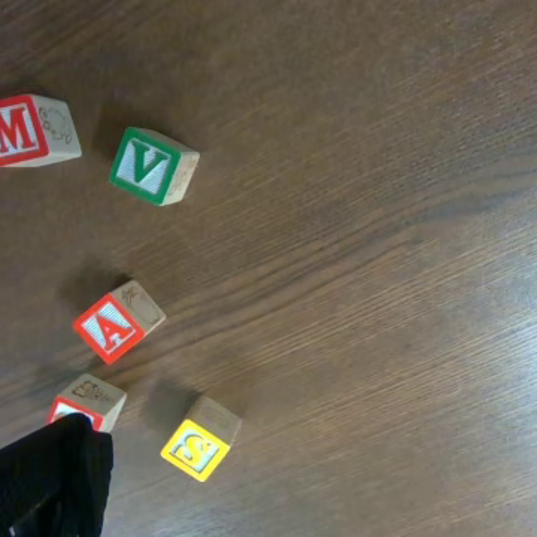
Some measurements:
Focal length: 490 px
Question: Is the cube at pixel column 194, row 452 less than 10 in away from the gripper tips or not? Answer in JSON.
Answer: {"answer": true}

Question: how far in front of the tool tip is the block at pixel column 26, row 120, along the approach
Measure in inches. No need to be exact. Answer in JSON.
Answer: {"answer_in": 7}

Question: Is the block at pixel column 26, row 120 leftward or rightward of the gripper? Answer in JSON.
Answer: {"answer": "left"}

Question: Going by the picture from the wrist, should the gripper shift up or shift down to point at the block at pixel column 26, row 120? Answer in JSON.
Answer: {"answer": "up"}

